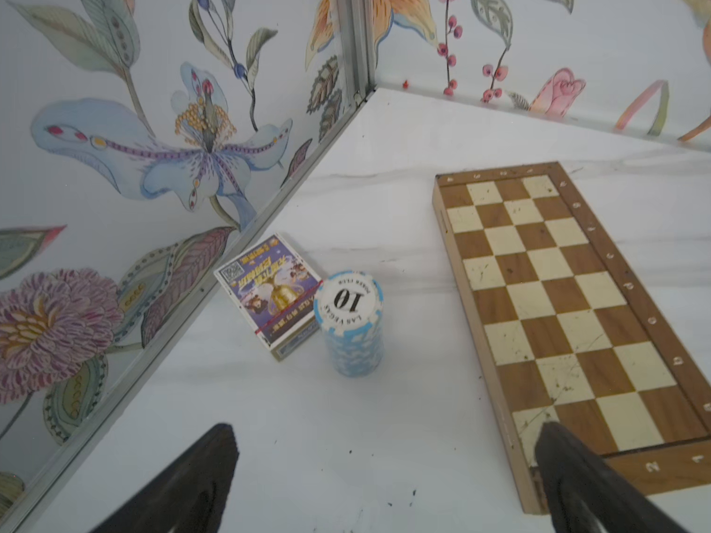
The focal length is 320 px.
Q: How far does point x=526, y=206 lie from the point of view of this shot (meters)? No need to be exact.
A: 0.25 meters.
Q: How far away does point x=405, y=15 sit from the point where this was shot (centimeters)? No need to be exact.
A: 41 centimeters.
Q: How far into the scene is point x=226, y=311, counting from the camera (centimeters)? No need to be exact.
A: 26 centimeters.
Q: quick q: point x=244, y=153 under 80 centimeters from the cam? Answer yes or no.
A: Yes.
